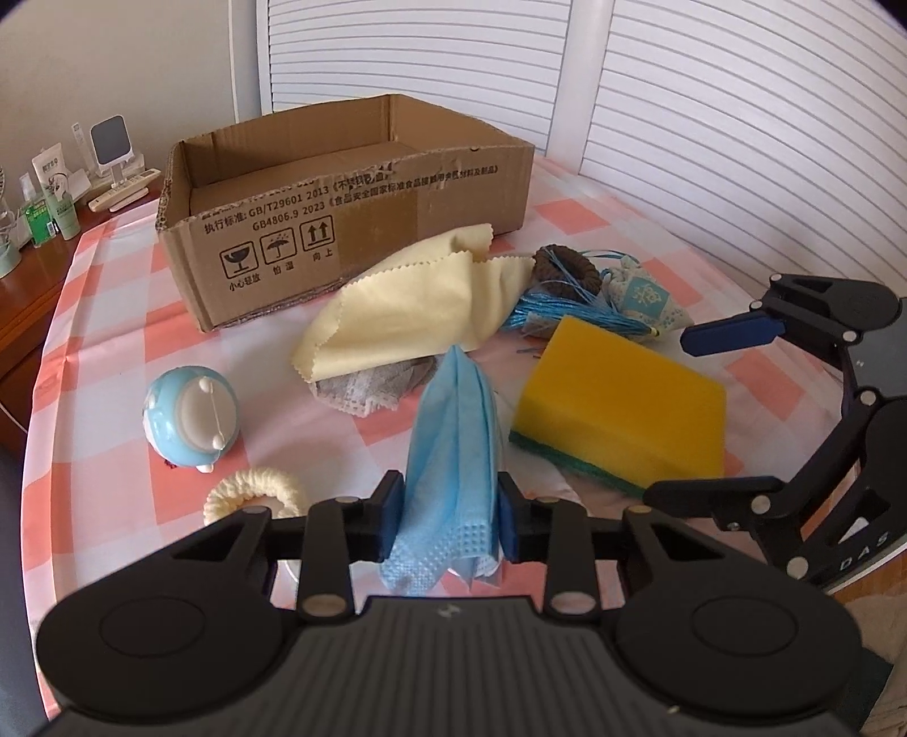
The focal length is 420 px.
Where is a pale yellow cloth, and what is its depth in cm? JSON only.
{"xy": [436, 295], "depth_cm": 20.9}
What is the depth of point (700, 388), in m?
0.184
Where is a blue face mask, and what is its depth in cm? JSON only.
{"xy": [448, 528], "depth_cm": 12.7}
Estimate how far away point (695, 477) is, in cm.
15.1
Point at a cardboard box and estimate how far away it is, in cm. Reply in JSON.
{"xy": [275, 208], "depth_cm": 19.9}
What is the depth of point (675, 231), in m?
0.444
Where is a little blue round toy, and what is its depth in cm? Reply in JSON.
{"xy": [190, 415], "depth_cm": 14.8}
